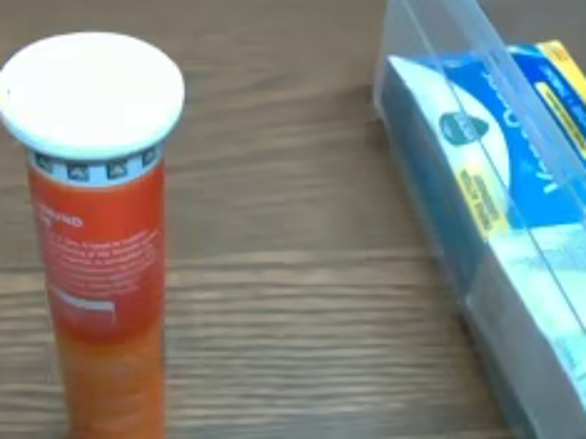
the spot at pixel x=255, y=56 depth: 40.6 cm.
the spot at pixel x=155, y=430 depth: 22.0 cm.
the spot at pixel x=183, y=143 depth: 35.2 cm.
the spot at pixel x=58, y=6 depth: 42.1 cm.
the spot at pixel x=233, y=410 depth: 26.0 cm.
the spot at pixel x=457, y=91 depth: 31.4 cm.
